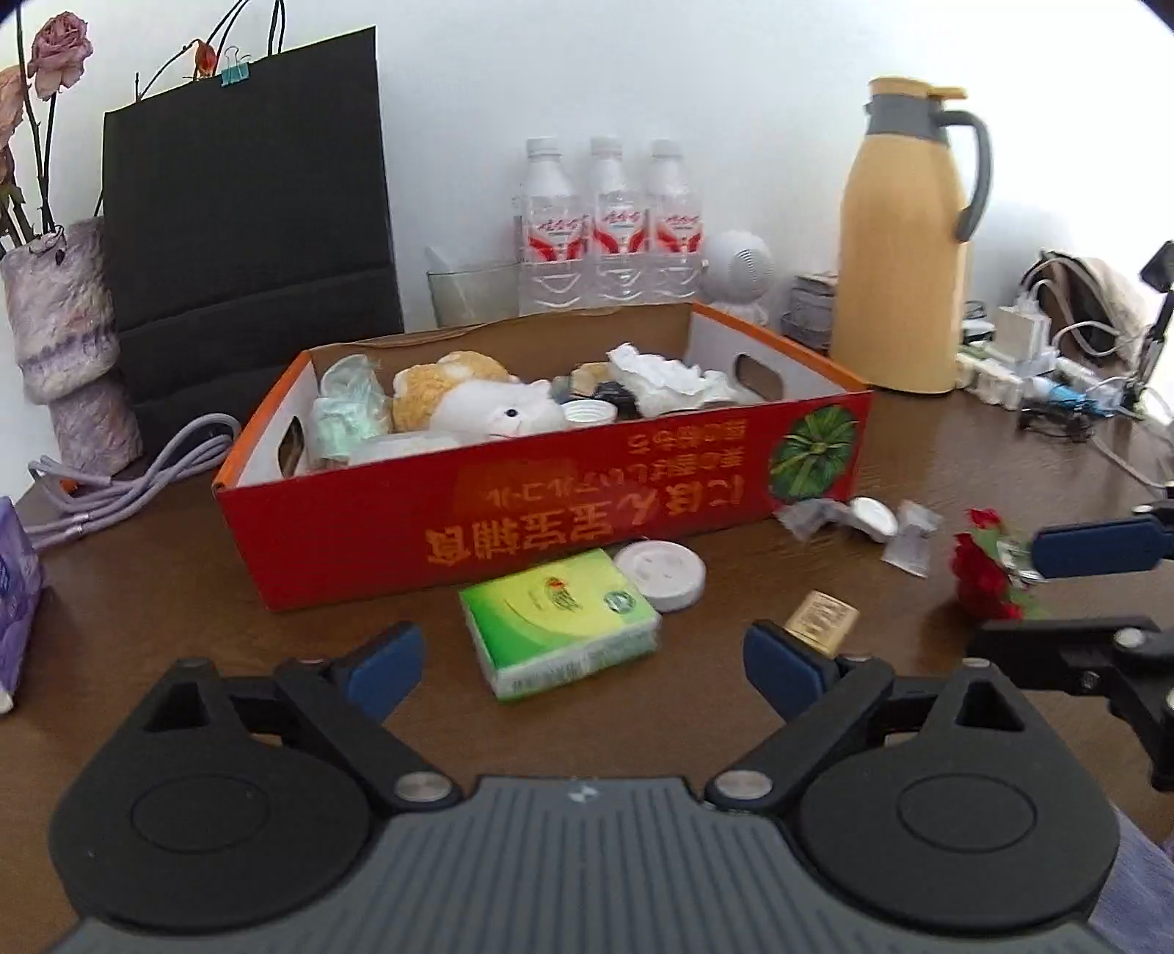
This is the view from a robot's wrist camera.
In a depth map where nearer surfaces are rendered brighter, which of the plush toy or the red-green artificial flower located at column 984, row 580 would appear brighter?
Answer: The red-green artificial flower.
If this photo were mirrored horizontally, would the red-green artificial flower located at column 984, row 580 appear to the right or left of the white round lid?
Answer: Left.
From the camera's view, which side of the white round lid faces away from the yellow jug, left or right, so a sideways reach there won't hit the yellow jug?
Answer: Left.
To touch the red-green artificial flower located at column 984, row 580, would the camera have to travel farther than the plush toy is from it?
Answer: No.
If they were exactly equal in size, which would fill more of the frame: the tan block located at column 822, row 621 or the yellow jug?
Answer: The tan block.
Suppose a lens blur is added that grows stronger with distance from the camera. Which of the green tissue pack or the yellow jug would be more blurred?
Answer: The yellow jug.
